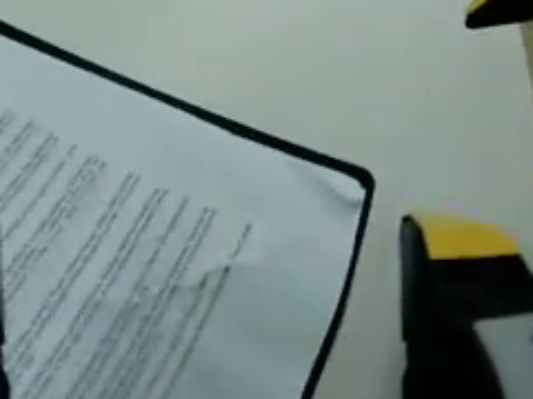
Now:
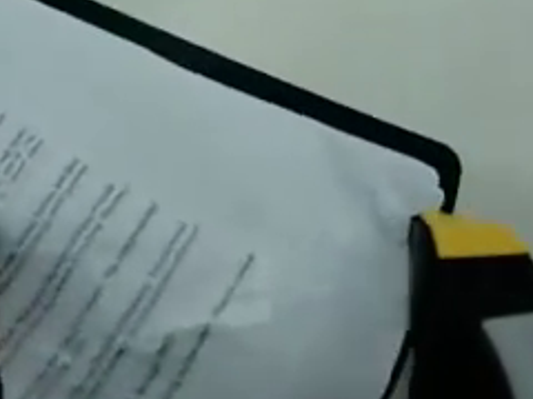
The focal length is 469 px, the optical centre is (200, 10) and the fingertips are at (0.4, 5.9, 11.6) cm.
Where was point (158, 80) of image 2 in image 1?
[167, 125]
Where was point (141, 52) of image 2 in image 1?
[151, 103]
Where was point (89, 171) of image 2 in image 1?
[141, 180]
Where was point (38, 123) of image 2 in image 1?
[98, 150]
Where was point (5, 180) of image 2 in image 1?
[82, 187]
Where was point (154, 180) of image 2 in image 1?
[178, 183]
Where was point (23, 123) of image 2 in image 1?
[89, 150]
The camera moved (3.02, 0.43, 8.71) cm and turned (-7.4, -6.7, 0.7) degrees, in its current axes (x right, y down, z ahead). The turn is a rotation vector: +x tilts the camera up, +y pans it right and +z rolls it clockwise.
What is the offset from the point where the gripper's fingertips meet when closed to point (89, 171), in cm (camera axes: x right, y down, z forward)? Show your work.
Match in image 1: (141, 180)
Lens distortion: significant, but it mostly cancels in the depth
Corrected for the turn = (141, 180) rotated by (7.4, 6.7, -0.7) degrees = (199, 113)
Shift in x = 199 - 89 = 110 px
Pixels from centre = 199 - 200 = -1 px
Depth = (focal length · move right - pixels from centre · move ahead) / shift = (469 · 3.02 - (-1) · 8.71) / 110 = (1416.38 - (-8.71)) / 110 = 1425.09 / 110 = 13.0 cm
Right of the camera ≈ -3.3 cm
Down from the camera ≈ 4.8 cm
From the fingertips = (right, down, depth) - fingertips = (-3.3, 4.8, 13.0) - (0.4, 5.9, 11.6) = (-3.7, -1.1, 1.4) cm
Between the fingers? maybe
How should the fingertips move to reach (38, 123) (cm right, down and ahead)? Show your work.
Match in image 1: (98, 150)
Lens distortion: significant, but it mostly cancels in the depth
Corrected for the turn = (98, 150) rotated by (7.4, 6.7, -0.7) degrees = (158, 85)
Shift in x = 158 - 38 = 120 px
Pixels from centre = 158 - 200 = -42 px
Depth = (focal length · move right - pixels from centre · move ahead) / shift = (469 · 3.02 - (-42) · 8.71) / 120 = (1416.38 - (-365.82)) / 120 = 1782.2 / 120 = 14.9 cm
Right of the camera ≈ -5.5 cm
Down from the camera ≈ 3.8 cm
From the fingertips = (right, down, depth) - fingertips = (-5.5, 3.8, 14.9) - (0.4, 5.9, 11.6) = (-5.9, -2.1, 3.3) cm
Between the fingers? no
